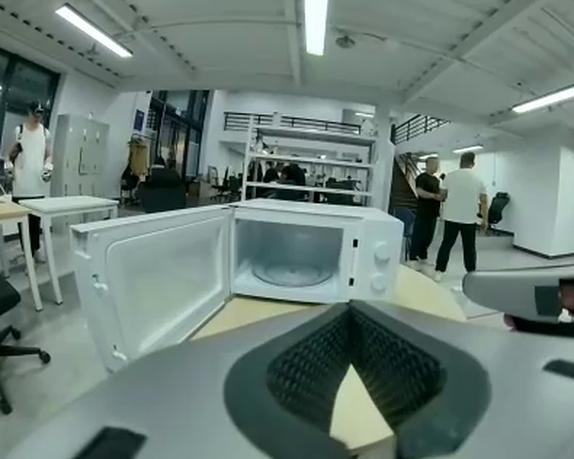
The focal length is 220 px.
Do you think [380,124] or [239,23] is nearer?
[239,23]

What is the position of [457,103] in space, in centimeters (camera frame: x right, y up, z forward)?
(299.0, 225.5, 275.4)

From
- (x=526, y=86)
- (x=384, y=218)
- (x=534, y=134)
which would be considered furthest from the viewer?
(x=534, y=134)

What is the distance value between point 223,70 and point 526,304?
4.284 m

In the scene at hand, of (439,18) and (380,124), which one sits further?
(380,124)

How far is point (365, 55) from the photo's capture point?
86.64 inches

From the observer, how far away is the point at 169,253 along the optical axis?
392mm

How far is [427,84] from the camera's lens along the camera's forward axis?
2260 millimetres

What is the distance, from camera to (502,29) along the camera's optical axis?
2.746ft

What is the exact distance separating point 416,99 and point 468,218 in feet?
7.854

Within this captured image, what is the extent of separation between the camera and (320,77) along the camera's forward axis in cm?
306.5

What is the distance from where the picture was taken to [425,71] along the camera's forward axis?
219.0 cm

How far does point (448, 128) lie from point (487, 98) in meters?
1.809

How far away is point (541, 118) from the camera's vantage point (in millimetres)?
2005

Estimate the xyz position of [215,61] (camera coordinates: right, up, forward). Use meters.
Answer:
(-1.262, 2.526, 2.896)

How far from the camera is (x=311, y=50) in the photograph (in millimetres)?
1854

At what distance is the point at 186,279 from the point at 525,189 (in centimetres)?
586.8

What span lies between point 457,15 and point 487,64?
106.5 centimetres

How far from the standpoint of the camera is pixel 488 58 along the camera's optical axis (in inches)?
55.39

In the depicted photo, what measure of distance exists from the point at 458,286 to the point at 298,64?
3.633 meters

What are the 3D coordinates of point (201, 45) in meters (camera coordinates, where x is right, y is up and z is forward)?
(-1.352, 2.436, 2.449)

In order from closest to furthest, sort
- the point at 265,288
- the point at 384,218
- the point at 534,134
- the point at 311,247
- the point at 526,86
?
the point at 384,218 → the point at 265,288 → the point at 311,247 → the point at 526,86 → the point at 534,134

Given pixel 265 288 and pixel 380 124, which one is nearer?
pixel 265 288
